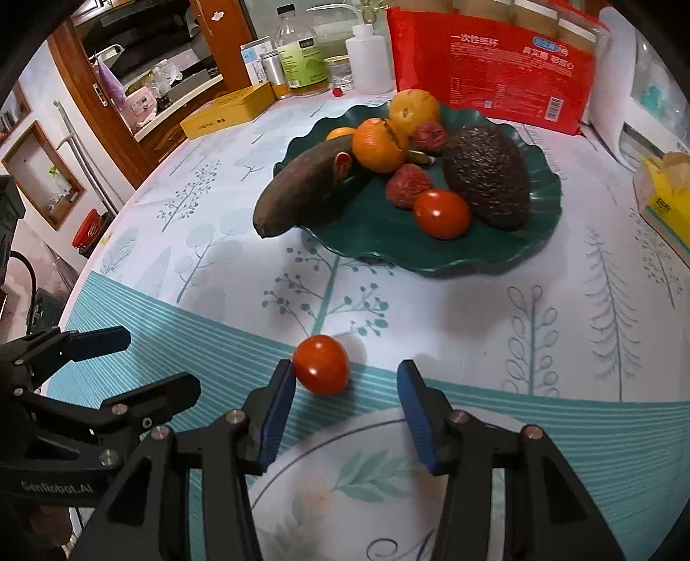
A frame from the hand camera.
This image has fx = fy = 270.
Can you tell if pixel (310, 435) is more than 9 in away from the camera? No.
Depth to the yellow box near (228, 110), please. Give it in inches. 13.4 in.
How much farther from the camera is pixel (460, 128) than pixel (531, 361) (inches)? 3.9 in.
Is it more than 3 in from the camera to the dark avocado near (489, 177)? Yes.
